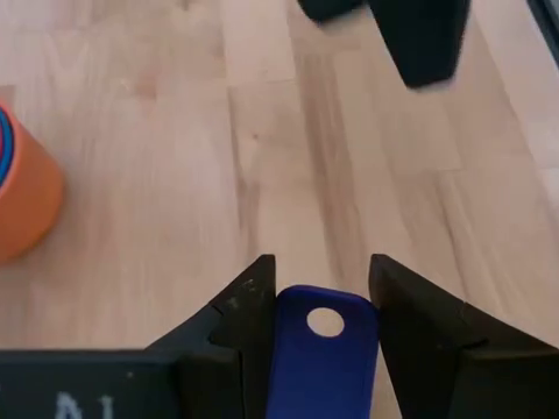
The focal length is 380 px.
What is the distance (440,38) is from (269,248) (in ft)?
0.472

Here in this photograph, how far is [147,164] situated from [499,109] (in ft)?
0.756

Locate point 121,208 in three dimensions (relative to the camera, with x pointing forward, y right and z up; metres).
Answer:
(0.222, -0.092, 0.000)

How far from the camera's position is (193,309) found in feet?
0.658

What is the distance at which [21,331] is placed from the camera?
0.197 meters

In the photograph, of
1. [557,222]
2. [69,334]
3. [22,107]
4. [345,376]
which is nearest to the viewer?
[345,376]

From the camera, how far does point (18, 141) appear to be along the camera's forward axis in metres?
0.178

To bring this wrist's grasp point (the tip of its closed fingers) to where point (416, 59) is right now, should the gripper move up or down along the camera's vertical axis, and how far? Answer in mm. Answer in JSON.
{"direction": "up", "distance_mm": 59}

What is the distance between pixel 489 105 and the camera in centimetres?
24.8

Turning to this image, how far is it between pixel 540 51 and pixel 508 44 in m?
0.023

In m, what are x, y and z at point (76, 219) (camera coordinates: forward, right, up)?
(0.220, -0.117, -0.006)

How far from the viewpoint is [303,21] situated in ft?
0.901

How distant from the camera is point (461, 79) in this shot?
10.06 inches

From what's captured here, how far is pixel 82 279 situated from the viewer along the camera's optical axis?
0.207 meters

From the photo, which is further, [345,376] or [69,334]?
[69,334]

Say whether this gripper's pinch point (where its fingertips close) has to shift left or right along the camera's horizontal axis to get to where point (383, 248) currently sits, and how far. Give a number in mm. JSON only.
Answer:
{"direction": "right", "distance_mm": 46}

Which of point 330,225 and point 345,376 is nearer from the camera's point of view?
point 345,376

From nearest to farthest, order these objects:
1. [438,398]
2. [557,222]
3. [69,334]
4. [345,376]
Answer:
[438,398] < [345,376] < [69,334] < [557,222]

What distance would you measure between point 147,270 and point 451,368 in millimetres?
179

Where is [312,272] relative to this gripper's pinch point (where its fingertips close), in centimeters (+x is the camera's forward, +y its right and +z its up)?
(9.8, 0.5, -1.5)

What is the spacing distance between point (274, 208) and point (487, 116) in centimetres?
15.4

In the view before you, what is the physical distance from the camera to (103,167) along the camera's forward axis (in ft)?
0.761

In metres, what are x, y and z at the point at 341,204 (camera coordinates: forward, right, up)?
(0.222, 0.037, 0.003)

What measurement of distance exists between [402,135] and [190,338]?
0.211m

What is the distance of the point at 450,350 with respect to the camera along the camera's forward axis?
61mm

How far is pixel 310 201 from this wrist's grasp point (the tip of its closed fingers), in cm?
11.6

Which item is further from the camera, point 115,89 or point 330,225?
point 115,89
